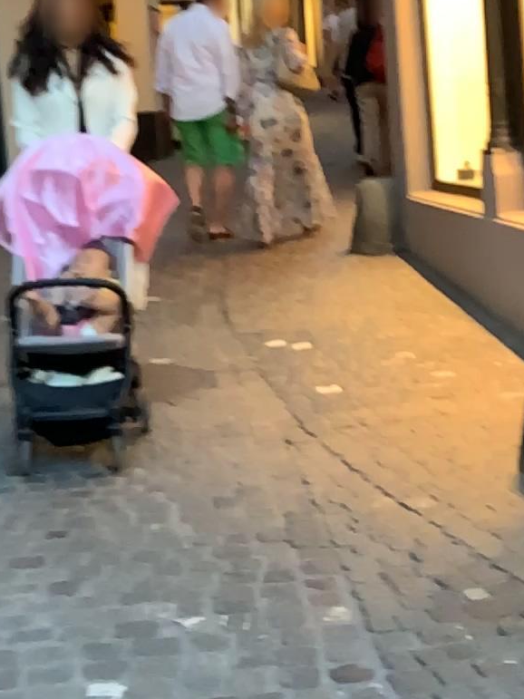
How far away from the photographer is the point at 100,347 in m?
4.88

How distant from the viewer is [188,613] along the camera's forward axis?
11.8 ft

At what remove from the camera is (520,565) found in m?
3.79

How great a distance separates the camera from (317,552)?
13.1ft

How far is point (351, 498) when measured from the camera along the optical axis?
4.44 metres

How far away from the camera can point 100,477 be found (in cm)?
477

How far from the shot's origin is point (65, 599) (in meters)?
3.72
